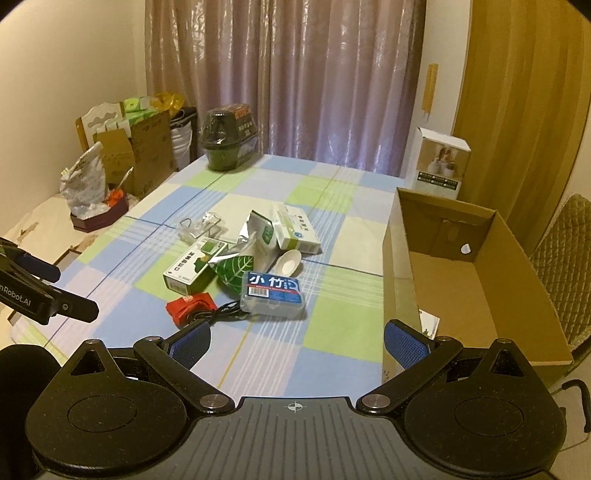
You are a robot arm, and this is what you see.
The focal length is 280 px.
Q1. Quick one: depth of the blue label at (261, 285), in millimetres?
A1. around 369 millimetres

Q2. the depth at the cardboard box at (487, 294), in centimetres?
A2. around 41 centimetres

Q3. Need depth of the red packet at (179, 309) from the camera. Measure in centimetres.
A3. around 36 centimetres

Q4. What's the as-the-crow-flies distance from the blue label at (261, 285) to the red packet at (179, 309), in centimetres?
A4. around 12 centimetres

